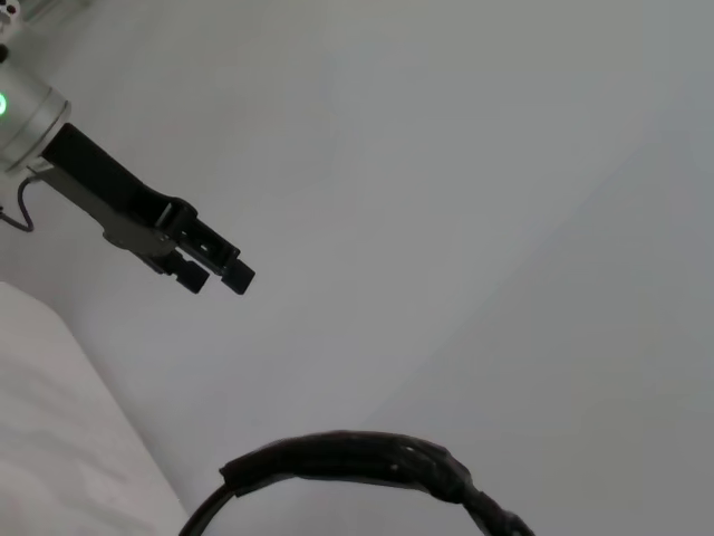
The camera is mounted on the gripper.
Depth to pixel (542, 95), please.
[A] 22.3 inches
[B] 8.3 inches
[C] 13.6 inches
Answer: A
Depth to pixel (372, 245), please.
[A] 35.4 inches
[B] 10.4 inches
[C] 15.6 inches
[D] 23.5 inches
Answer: D
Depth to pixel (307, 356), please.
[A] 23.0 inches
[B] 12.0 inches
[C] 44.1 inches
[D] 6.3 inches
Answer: A
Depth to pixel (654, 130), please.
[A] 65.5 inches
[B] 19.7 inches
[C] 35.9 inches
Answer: B
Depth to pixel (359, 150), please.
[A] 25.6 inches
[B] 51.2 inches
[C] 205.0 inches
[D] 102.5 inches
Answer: A
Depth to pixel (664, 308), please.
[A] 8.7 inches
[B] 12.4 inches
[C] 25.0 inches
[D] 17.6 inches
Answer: D
